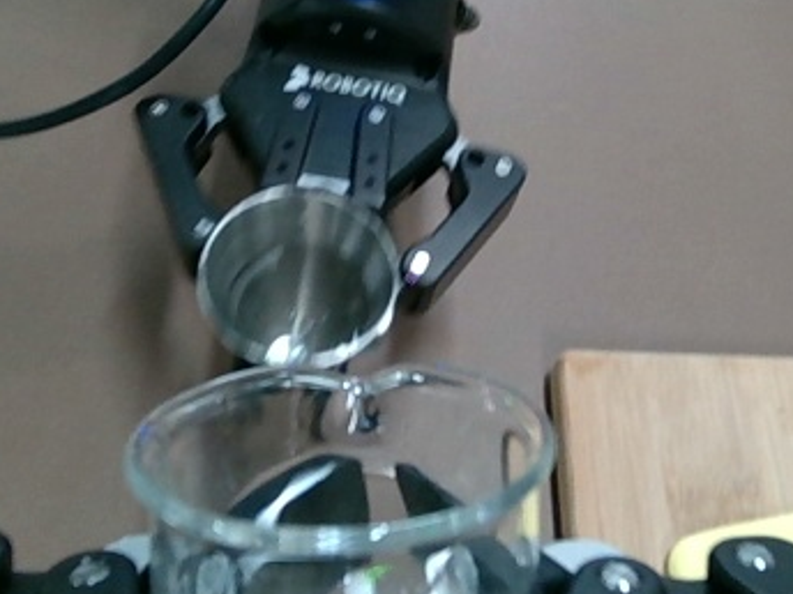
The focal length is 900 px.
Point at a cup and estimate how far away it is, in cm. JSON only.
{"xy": [346, 542], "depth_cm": 10.4}
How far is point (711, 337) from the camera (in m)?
0.38
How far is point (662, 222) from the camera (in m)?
0.41
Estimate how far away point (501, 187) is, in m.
0.30
